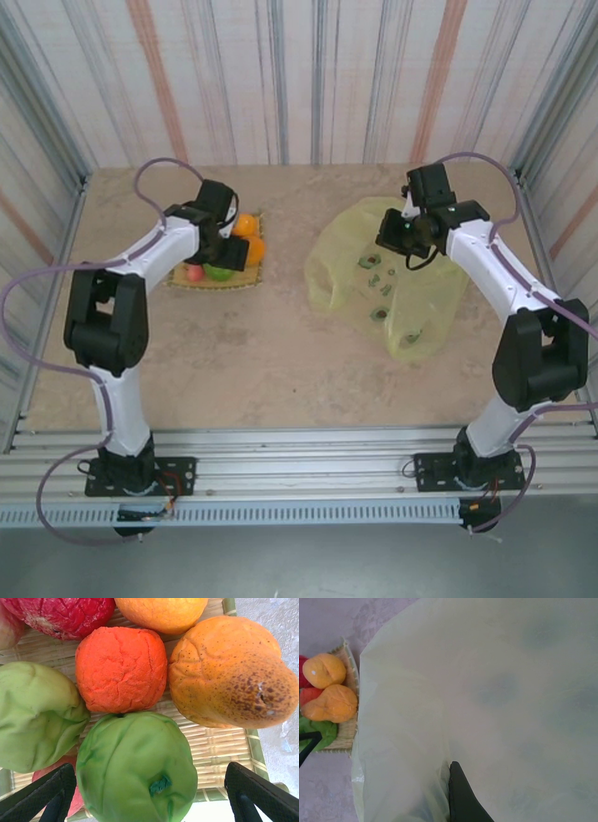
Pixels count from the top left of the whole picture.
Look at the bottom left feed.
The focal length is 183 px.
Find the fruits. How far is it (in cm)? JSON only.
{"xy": [121, 668], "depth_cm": 9.3}
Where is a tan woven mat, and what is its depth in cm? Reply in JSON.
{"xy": [219, 747], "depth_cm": 14.1}
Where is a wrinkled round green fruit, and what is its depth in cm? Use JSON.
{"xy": [136, 766], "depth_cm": 8.2}
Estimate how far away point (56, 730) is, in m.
0.107
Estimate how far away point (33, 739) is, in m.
0.095
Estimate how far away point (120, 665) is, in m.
0.093
